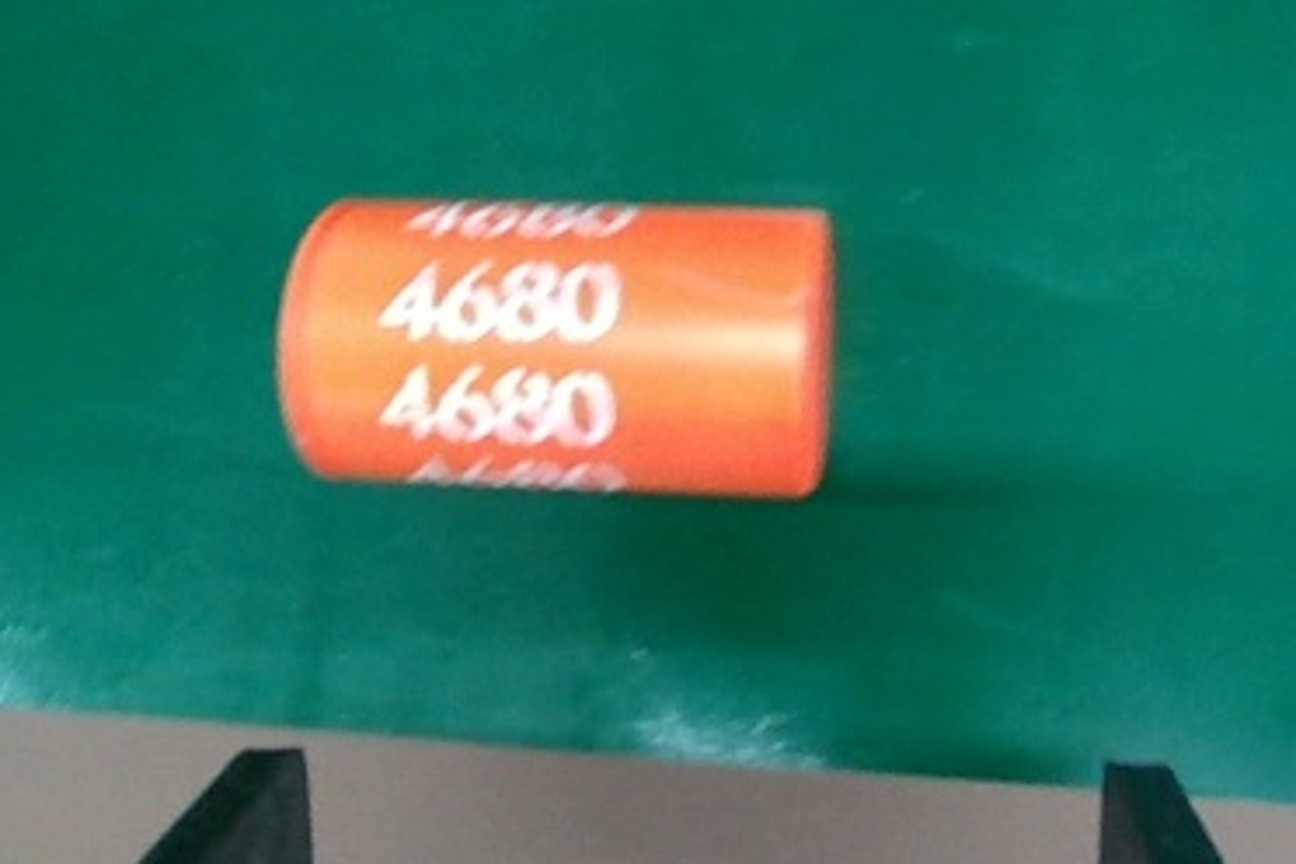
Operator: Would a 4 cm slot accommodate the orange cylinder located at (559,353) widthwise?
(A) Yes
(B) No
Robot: A
